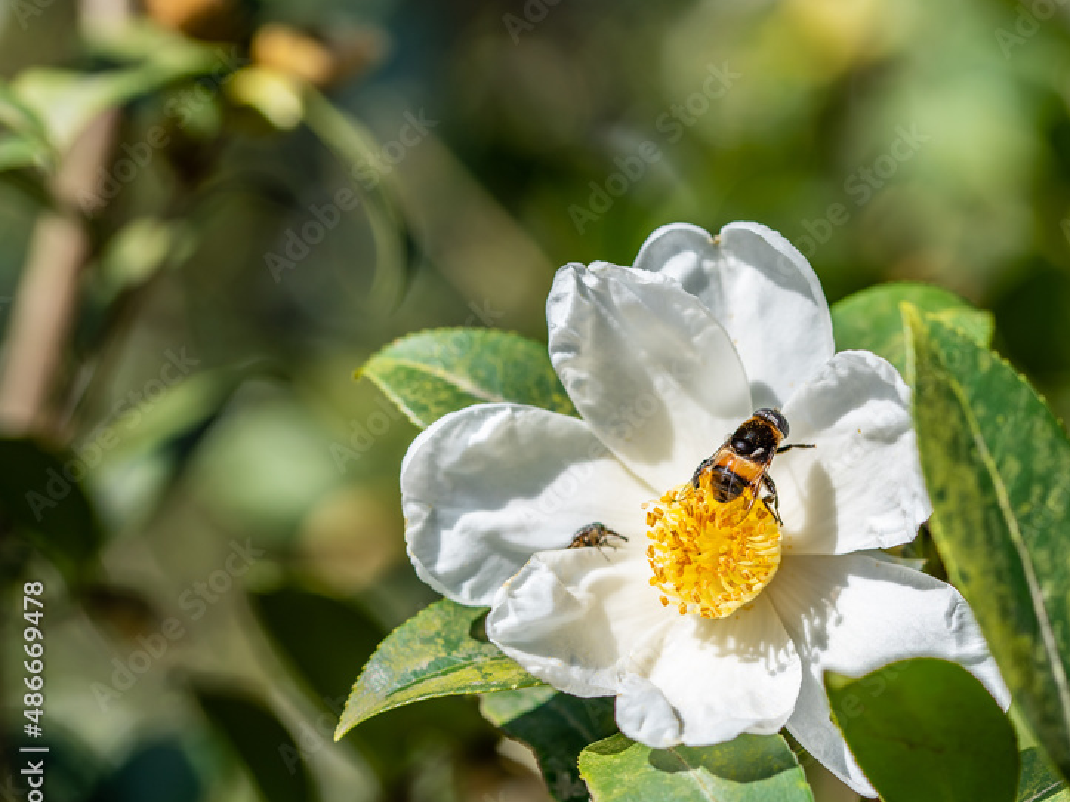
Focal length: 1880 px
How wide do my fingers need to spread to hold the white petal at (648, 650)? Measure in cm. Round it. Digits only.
2
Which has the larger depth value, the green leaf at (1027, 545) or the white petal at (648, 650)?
white petal
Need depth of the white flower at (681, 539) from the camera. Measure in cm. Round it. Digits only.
25
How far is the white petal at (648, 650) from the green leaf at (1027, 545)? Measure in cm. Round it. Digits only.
7
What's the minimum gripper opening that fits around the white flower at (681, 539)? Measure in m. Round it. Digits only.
0.08
